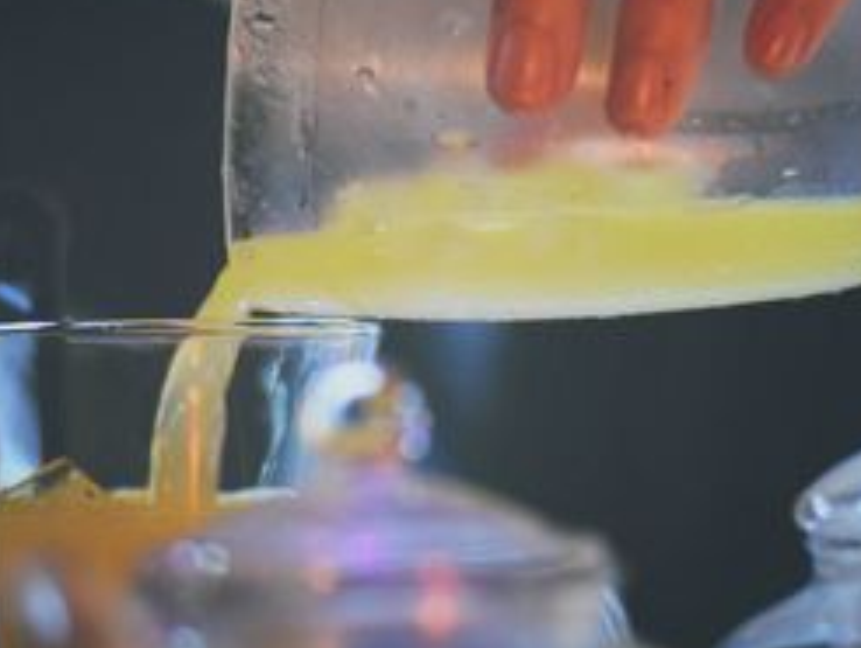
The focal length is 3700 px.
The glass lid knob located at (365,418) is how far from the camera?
59.9 centimeters
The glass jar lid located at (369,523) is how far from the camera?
59.0 centimeters
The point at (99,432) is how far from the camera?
81.2 centimeters
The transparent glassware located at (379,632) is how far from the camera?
58.8 centimeters
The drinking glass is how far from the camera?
80.7 centimeters
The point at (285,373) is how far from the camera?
82.1 centimeters
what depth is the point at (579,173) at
87.1 centimeters
